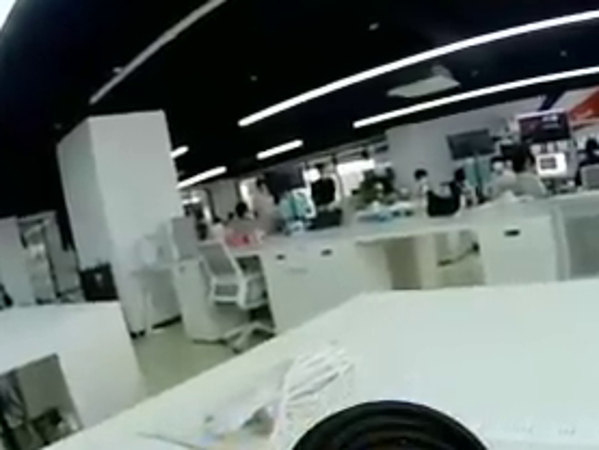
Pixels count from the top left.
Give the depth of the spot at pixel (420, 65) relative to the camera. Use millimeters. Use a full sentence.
In camera coordinates, the spot at pixel (420, 65) has a depth of 4880 mm.
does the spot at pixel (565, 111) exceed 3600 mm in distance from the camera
Yes.
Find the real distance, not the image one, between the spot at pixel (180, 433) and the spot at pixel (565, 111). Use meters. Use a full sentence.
The spot at pixel (565, 111) lies at a distance from the spot at pixel (180, 433) of about 5.522 m.
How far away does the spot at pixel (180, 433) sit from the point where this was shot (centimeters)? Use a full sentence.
The distance from the camera to the spot at pixel (180, 433) is 53.3 cm.
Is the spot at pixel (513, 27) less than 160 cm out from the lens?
No.
